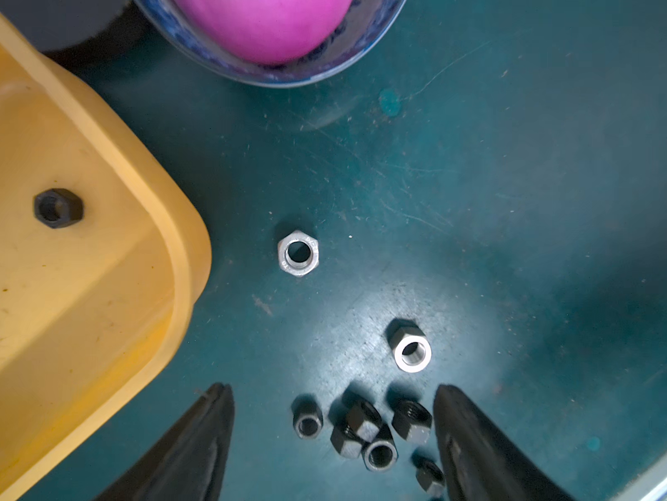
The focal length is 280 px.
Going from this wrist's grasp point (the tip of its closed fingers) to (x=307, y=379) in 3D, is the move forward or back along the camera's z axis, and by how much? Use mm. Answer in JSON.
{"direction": "forward", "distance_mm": 91}

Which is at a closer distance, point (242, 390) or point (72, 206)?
point (72, 206)

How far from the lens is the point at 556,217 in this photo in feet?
0.60

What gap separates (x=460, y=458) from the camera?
0.269ft

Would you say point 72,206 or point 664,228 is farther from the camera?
point 664,228

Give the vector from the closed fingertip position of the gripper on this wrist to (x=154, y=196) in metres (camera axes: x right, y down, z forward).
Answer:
(-0.065, -0.066, 0.003)

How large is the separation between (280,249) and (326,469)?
15.3 cm

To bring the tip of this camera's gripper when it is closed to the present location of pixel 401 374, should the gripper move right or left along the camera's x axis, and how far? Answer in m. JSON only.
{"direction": "right", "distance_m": 0.046}

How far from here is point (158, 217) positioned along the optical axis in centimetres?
10.1

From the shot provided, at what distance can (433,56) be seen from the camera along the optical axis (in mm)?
158

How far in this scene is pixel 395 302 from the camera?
183 millimetres

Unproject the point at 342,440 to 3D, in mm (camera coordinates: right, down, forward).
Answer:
(5, 110, 177)

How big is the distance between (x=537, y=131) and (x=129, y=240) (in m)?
0.25

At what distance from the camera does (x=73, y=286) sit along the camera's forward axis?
0.529ft

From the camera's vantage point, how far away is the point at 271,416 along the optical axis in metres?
0.19

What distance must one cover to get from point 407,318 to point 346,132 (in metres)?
0.12

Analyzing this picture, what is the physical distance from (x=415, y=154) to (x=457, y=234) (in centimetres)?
5.5

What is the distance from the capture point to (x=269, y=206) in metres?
0.17

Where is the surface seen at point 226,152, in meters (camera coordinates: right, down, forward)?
(-0.060, -0.052, 0.157)

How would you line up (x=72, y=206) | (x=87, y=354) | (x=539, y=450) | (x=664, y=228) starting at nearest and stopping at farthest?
(x=72, y=206) → (x=87, y=354) → (x=664, y=228) → (x=539, y=450)

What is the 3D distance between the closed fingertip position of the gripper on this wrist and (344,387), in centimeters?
10.2

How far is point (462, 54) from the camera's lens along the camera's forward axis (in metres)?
0.16

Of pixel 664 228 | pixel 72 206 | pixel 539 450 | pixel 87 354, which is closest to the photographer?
pixel 72 206

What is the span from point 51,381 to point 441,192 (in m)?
0.26

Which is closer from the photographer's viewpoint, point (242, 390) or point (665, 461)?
point (242, 390)

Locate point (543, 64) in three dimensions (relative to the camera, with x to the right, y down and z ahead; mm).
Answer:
(125, -104, 164)

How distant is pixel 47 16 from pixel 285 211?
0.424 ft
